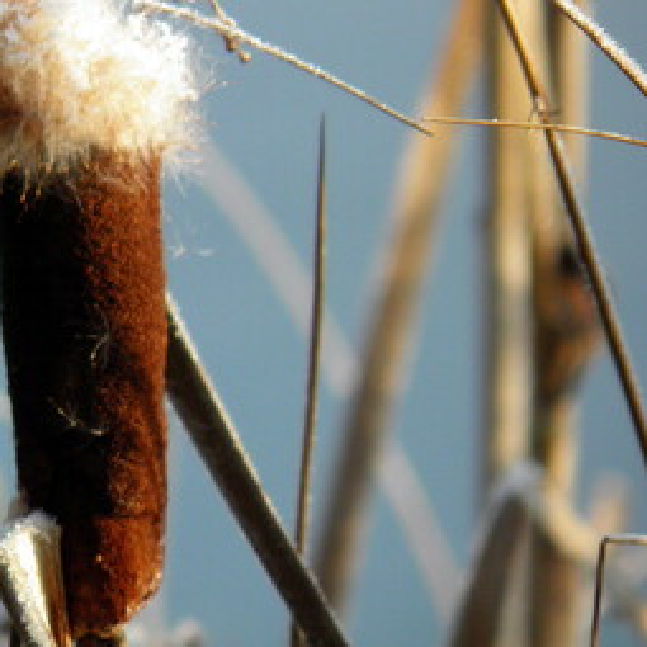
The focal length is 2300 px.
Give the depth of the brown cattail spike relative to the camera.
0.348 m

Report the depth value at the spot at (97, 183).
0.351 m

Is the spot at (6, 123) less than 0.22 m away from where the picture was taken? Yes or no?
No

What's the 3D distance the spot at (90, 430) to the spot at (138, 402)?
0.009 m

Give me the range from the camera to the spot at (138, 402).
0.353 m

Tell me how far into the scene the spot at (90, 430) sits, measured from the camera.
0.352 m

